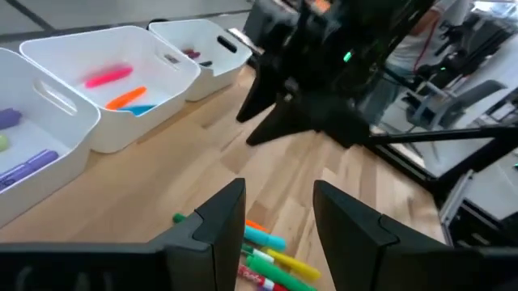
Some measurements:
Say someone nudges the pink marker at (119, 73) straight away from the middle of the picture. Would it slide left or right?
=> left
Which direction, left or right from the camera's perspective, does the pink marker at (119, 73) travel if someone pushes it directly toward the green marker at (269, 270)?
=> right
